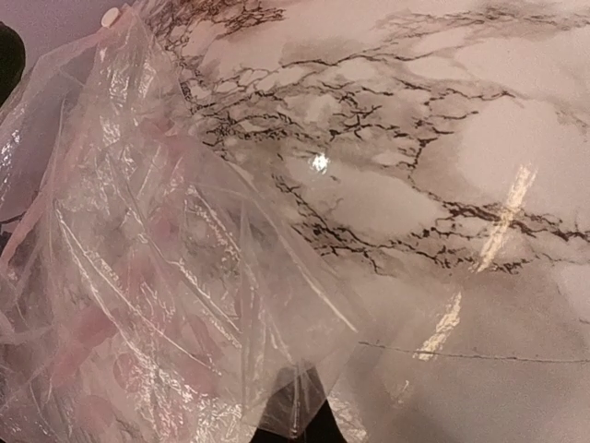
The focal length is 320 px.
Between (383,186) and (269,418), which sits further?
(383,186)

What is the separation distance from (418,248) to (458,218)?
0.058 ft

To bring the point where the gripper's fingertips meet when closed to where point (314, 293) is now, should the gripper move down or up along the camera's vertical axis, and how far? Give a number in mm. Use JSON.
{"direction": "up", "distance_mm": 25}

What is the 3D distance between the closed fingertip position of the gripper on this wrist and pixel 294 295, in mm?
32

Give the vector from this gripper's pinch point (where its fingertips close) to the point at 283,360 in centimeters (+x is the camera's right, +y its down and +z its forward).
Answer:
(-0.3, -0.1, 1.3)

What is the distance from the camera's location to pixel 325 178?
13.4cm

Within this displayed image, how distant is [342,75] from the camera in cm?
14.2

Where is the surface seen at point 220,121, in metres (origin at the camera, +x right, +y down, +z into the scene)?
(-0.041, -0.060, 0.188)

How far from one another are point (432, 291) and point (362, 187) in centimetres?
4.8

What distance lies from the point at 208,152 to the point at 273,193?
0.06m

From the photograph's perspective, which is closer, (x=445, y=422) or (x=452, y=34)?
(x=445, y=422)

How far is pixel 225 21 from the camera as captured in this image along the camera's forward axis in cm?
22.6

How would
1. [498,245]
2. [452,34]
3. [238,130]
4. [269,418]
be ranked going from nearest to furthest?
[269,418], [498,245], [452,34], [238,130]

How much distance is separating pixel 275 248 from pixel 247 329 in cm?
3.4

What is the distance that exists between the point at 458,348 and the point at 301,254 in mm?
69

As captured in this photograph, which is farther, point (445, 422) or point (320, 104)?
point (320, 104)

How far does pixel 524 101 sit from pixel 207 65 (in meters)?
0.21

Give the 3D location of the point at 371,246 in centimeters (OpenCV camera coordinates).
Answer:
(3.1, 1.0, 11.5)

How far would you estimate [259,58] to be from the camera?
0.18 meters

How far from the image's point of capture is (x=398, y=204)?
0.11 metres

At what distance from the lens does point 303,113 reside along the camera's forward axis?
0.15m

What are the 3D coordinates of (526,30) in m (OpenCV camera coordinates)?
(0.102, -0.080, 0.092)

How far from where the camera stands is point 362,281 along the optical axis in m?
0.11

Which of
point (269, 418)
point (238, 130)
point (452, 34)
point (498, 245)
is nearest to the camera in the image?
point (269, 418)

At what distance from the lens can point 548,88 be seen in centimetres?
8.5

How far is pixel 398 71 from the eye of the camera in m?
0.12

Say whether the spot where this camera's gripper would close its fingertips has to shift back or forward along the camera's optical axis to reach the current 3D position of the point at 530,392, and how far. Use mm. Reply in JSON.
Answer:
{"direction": "back", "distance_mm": 24}
